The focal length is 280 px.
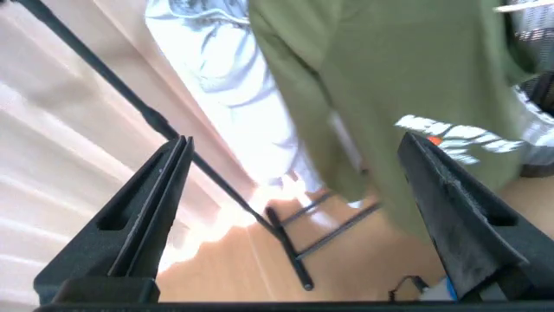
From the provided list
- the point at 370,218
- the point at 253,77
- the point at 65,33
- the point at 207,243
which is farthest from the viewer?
the point at 207,243

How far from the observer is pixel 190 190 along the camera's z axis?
1179 mm

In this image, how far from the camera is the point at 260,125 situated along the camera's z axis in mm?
776

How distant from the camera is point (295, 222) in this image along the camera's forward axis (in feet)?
4.076

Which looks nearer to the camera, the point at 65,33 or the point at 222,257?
the point at 65,33

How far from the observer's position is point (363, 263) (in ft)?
3.441

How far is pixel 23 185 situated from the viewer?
855 millimetres

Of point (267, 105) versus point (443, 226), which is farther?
point (267, 105)

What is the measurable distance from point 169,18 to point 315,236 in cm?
95.0

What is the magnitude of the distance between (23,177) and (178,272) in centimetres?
78.0

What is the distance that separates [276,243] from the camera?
1.236m

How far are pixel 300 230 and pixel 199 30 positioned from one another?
917 mm

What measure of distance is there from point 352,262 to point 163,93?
2.916ft

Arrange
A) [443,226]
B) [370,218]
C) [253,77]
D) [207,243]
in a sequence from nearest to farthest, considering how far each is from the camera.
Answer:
[443,226]
[253,77]
[370,218]
[207,243]

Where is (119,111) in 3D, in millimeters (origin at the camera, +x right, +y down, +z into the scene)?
(-453, -136, 822)

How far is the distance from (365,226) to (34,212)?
117.9 cm

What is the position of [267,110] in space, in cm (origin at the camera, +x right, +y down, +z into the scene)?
(-1.4, -11.6, 68.9)

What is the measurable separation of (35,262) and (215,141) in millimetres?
850

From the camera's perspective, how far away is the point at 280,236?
120.6 cm

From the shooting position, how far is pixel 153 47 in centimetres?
74.7

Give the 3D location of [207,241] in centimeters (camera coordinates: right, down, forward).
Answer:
(-32.6, 41.0, 138.5)

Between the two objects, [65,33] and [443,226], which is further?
[65,33]

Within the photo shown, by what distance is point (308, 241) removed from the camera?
117.7 cm
